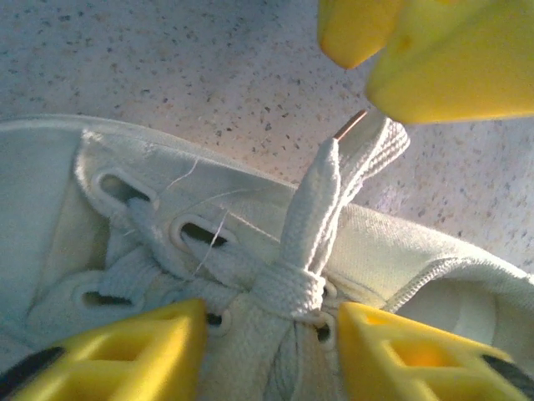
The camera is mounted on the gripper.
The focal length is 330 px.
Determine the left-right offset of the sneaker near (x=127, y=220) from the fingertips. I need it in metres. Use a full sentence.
With respect to the gripper tips, the lateral displacement of the sneaker near (x=127, y=220) is 0.046m left.
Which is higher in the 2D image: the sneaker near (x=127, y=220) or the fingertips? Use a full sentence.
In the 2D image, the sneaker near (x=127, y=220) appears higher than the fingertips.
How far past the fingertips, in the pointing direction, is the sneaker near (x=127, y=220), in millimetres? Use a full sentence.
Projected onto the approach axis, the distance from the fingertips to the sneaker near (x=127, y=220) comes to 21mm.
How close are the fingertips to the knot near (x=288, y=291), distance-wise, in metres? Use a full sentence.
Measured from the fingertips, the knot near (x=288, y=291) is 0.019m away.
